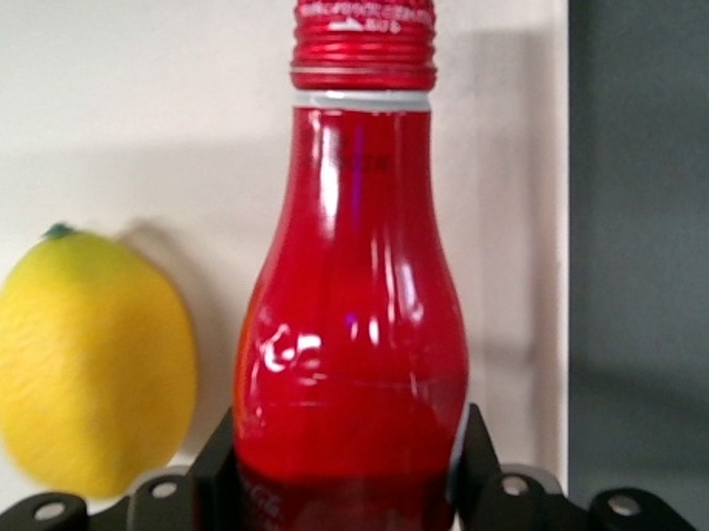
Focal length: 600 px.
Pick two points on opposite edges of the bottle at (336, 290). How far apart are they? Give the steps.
Actual span ~ 4.0 cm
Edges: (254, 290), (454, 290)
Span in pixels = 454 - 254 = 200 px
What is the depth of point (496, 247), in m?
0.176
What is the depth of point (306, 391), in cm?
11.0
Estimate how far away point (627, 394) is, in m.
0.179
